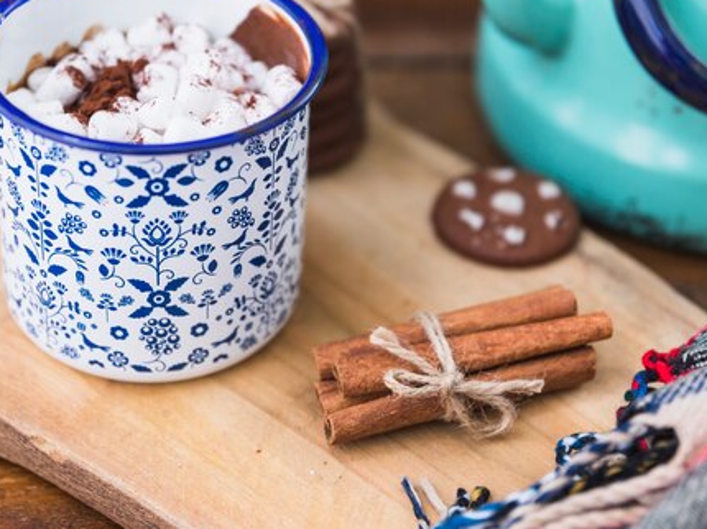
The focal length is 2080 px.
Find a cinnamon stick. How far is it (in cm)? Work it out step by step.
Position in the image: (433, 406)
Opposite edges: (328, 429), (594, 360)
Apparent span = sqrt((594 - 328)^2 + (429 - 360)^2) = 275 px
Physical span: about 6.7 cm
Depth = focal length * physical span / apparent span = 2080 * 6.7 / 275 = 50.7 cm
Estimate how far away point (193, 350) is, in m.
0.519
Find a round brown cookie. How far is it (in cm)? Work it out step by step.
Position in the image: (507, 217)
Opposite edges: (433, 209), (579, 225)
Apparent span = sqrt((579 - 433)^2 + (225 - 209)^2) = 147 px
Physical span: about 4.1 cm
Depth = focal length * physical span / apparent span = 2080 * 4.1 / 147 = 58.0 cm
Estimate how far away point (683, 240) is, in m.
0.585
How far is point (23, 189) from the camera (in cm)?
49.7
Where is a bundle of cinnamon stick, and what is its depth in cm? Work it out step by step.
Position in the image: (475, 355)
Opposite edges: (321, 398), (610, 319)
Apparent span = sqrt((610 - 321)^2 + (398 - 319)^2) = 300 px
Physical span: about 7.5 cm
Depth = focal length * physical span / apparent span = 2080 * 7.5 / 300 = 52.0 cm
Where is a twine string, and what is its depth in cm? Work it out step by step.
Position in the image: (452, 383)
Opposite edges: (370, 335), (515, 418)
Apparent span = sqrt((515 - 370)^2 + (418 - 335)^2) = 167 px
Physical span: about 4.1 cm
Depth = focal length * physical span / apparent span = 2080 * 4.1 / 167 = 51.1 cm
